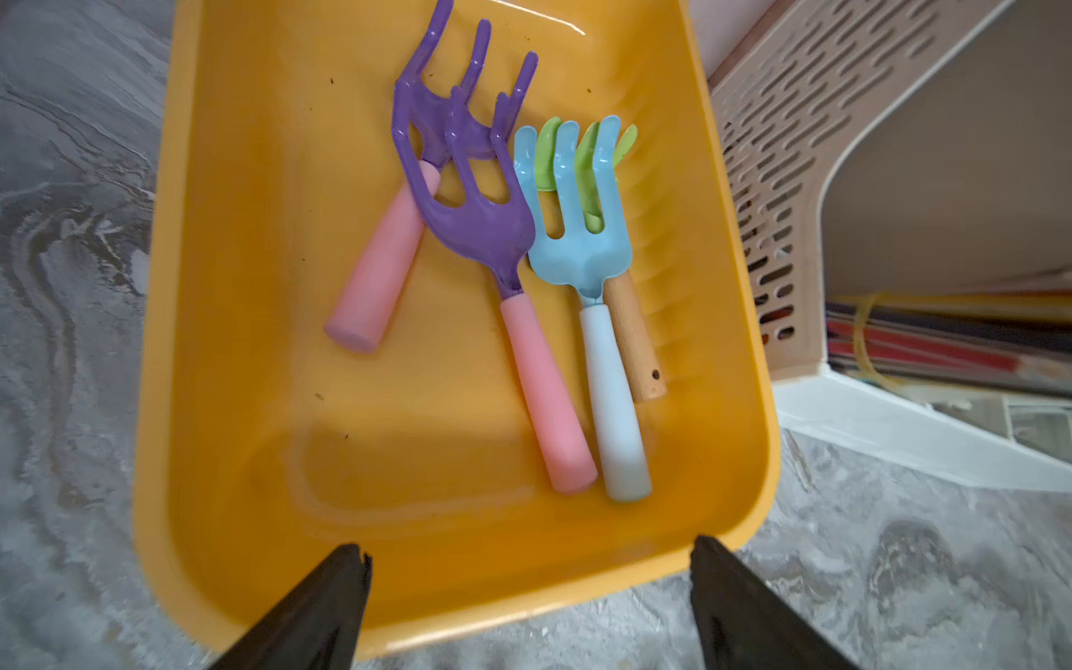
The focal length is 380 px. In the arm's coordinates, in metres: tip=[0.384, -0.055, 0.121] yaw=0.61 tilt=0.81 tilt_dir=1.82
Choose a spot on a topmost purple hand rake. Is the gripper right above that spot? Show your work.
Topmost purple hand rake: at (492, 231)
Spot straight below the gripper: (455, 506)
Error right in the picture ≈ 0.010 m
Error up in the picture ≈ 0.135 m
Picture right, in the arm's axes = (cos(yaw), sin(yaw)) = (cos(0.61), sin(0.61)) = (0.820, 0.573)
Picture up, in the arm's axes = (-sin(yaw), cos(yaw)) = (-0.573, 0.820)
Move = error right × picture right + error up × picture up = 0.010 × (0.820, 0.573) + 0.135 × (-0.573, 0.820) = (-0.069, 0.116) m
Goal = tip + move = (0.384, -0.055) + (-0.069, 0.116) = (0.315, 0.061) m
Length of the move = √((-0.069)² + 0.116²) = 0.135 m
Lined up (within 0.02 m)? 0.135 ≥ 0.02, so no
